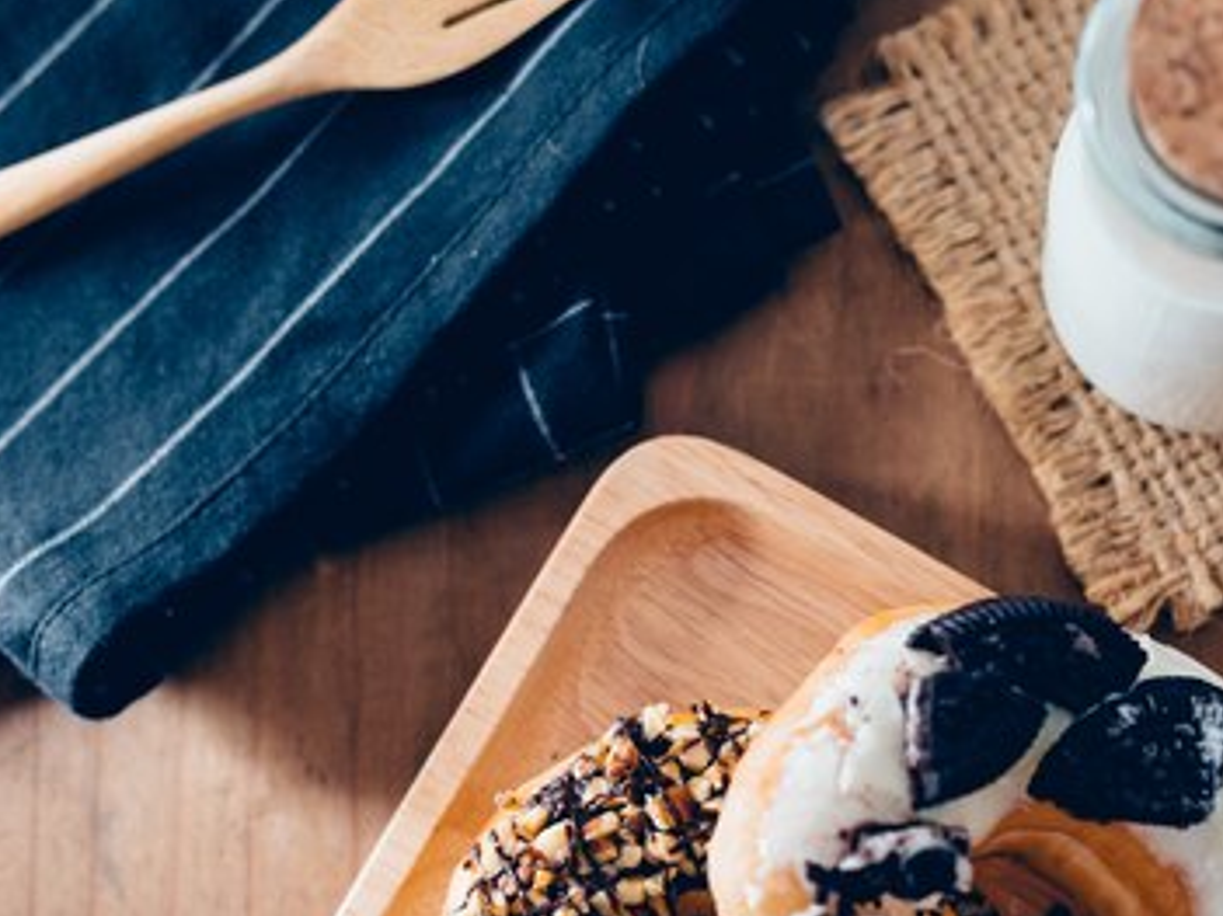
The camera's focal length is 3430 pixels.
> How far away from the viewer does the chocolate cookie piece at 1036,649 sit? I need it in centimeters. Number only.
44.4
> Camera distance of the white glazed donut at 1095,872? I need it in centimeters. Number only.
46.6
> Tell me the distance between the camera and the point at 618,308. I need it in centimeters. Number only.
50.6
